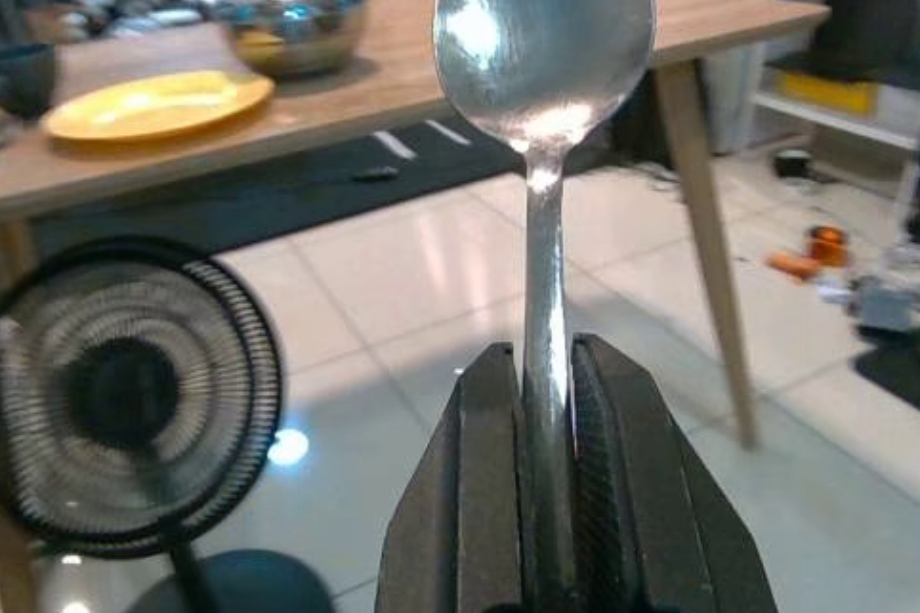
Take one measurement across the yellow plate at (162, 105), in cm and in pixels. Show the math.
Real size: about 19.9 cm
Edges: (45, 124), (271, 89)
Size in pixels = sqrt((271 - 45)^2 + (124 - 89)^2) = 229 px
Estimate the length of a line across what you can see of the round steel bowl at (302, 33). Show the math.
Real size: about 12.9 cm
Edges: (229, 39), (360, 30)
Size in pixels = sqrt((360 - 229)^2 + (39 - 30)^2) = 131 px
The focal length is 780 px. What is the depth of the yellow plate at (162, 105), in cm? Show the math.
Depth = focal length * real size / size in pixels = 780 * 19.9 / 229 = 67.8 cm
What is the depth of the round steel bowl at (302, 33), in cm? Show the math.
Depth = focal length * real size / size in pixels = 780 * 12.9 / 131 = 76.8 cm
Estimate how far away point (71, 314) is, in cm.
69.1
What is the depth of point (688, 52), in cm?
78.5
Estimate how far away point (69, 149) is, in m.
0.643
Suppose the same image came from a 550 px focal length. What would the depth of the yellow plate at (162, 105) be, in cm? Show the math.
Depth = focal length * real size / size in pixels = 550 * 19.9 / 229 = 47.8 cm
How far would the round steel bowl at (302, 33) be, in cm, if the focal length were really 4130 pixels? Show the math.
Depth = focal length * real size / size in pixels = 4130 * 12.9 / 131 = 406.7 cm
